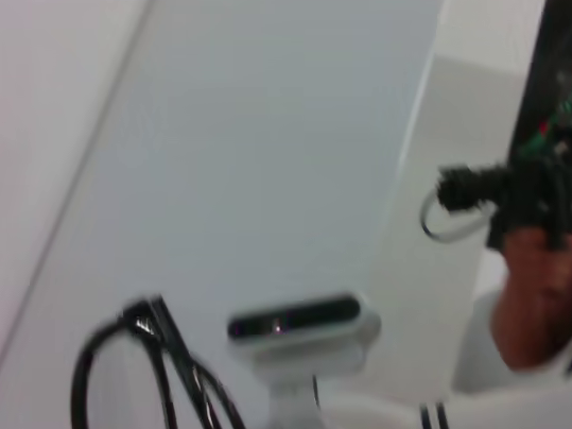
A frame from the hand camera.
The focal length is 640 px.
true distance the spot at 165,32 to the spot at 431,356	55.1 in
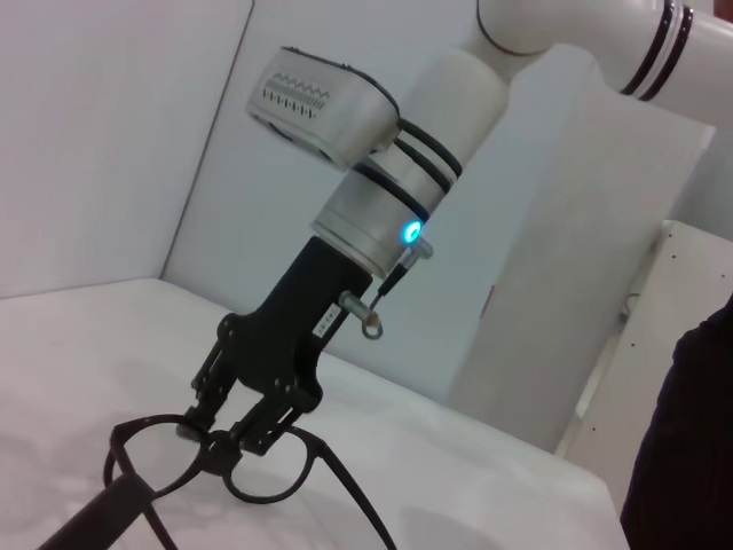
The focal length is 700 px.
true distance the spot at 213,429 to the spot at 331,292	7.7 in
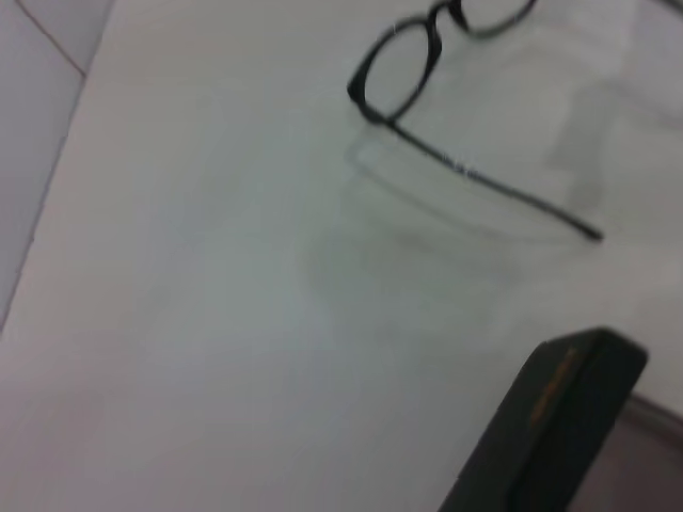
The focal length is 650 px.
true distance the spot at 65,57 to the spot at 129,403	10.4 in
